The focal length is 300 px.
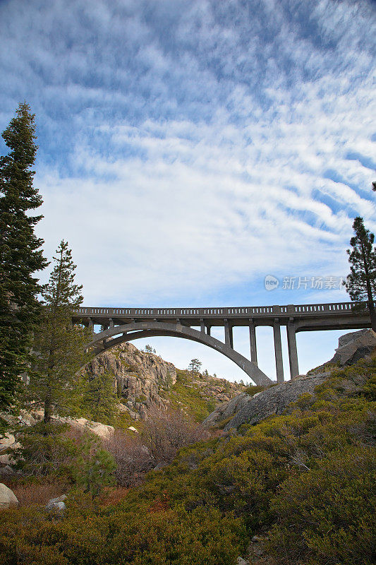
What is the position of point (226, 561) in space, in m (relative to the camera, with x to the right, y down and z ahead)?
(0.60, 4.29, 4.65)

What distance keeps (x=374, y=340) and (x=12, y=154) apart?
20.0 meters

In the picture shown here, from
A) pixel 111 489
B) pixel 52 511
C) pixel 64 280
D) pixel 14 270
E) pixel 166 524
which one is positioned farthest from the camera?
pixel 64 280

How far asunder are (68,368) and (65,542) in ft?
35.9

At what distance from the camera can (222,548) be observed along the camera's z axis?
4.77 m

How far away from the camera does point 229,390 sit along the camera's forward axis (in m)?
71.1

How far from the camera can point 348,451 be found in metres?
5.53

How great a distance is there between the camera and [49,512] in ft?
24.7

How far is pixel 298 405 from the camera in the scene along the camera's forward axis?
1014 centimetres

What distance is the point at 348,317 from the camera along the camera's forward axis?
24.0 metres

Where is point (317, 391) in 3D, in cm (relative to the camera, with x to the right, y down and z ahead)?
(465, 391, 1084)

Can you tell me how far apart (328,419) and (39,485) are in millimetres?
11102

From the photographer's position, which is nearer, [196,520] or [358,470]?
[358,470]

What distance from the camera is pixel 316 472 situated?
515 cm

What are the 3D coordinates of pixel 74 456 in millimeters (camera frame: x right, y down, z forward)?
(-5208, 7974, 13875)

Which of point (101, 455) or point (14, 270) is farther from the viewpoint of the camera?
point (14, 270)

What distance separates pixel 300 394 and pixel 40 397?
1207 cm

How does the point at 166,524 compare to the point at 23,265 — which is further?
the point at 23,265

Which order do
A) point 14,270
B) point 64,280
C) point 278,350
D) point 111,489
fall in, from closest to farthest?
point 111,489 < point 14,270 < point 64,280 < point 278,350

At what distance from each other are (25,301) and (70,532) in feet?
35.3

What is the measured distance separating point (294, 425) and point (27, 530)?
6.32 m

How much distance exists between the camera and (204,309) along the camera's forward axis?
88.0 ft

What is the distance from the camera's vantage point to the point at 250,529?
5438 millimetres
